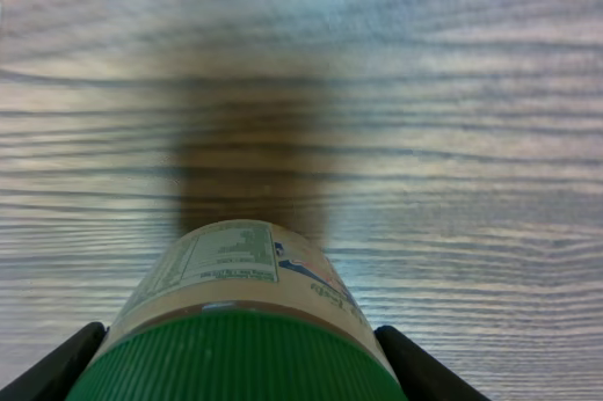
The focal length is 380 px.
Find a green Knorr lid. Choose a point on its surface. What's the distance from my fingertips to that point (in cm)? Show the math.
Where the fingertips would meet: at (251, 344), depth ≈ 9.5 cm
Green Knorr lid: at (225, 363), depth ≈ 5.8 cm
Ahead = object depth − fingertip depth = 5.8 − 9.5 = -3.7 cm
Right of the fingertips ≈ -0.4 cm
Down from the fingertips ≈ -1.1 cm
Total distance = √(ahead² + right² + down²) = √((-3.7)² + (-0.4)² + (-1.1)²) = 3.9 cm
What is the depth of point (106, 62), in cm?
12.5
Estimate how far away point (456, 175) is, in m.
0.130
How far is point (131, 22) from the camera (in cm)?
12.1
